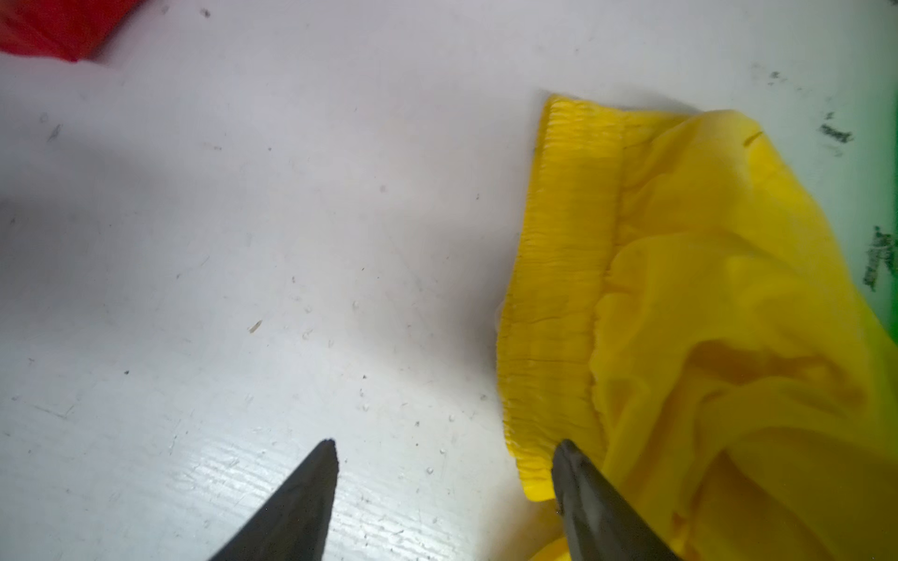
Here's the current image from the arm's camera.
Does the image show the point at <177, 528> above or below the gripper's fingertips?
Below.
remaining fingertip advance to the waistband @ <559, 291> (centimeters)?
Approximately 9.4 cm.
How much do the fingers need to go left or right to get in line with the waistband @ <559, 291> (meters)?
Right 0.066 m.
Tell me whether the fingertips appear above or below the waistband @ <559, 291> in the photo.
Below.
